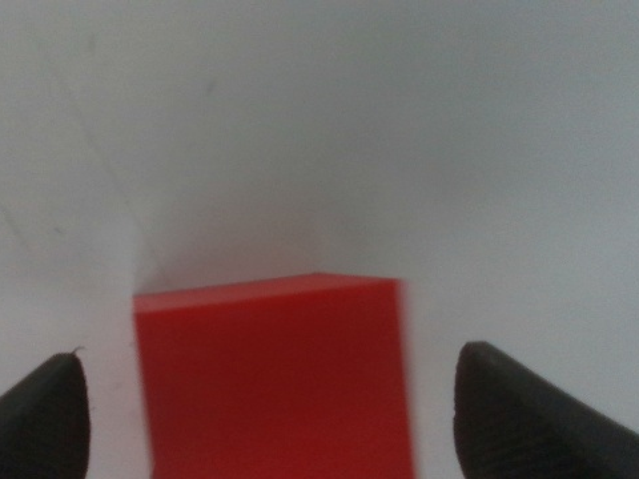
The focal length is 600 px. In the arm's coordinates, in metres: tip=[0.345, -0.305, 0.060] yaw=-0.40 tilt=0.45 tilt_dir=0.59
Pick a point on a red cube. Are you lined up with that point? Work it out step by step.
Red cube: pixel (277, 379)
Spot straight below the gripper: (269, 396)
Gap right in the picture ≈ 0.002 m
Gap up in the picture ≈ 0.003 m
Picture right, in the arm's axes = (cos(yaw), sin(yaw)) = (cos(-0.40), sin(-0.40)) = (0.921, -0.389)
Picture up, in the arm's axes = (-sin(yaw), cos(yaw)) = (0.389, 0.921)
Move = gap right × picture right + gap up × picture up = 0.002 × (0.921, -0.389) + 0.003 × (0.389, 0.921) = (0.003, 0.002) m
Goal = tip + move = (0.345, -0.305) + (0.003, 0.002) = (0.348, -0.303) m
Distance to move = √(0.003² + 0.002²) = 0.004 m
Lined up (within 0.02 m)? 0.004 < 0.02, so yes
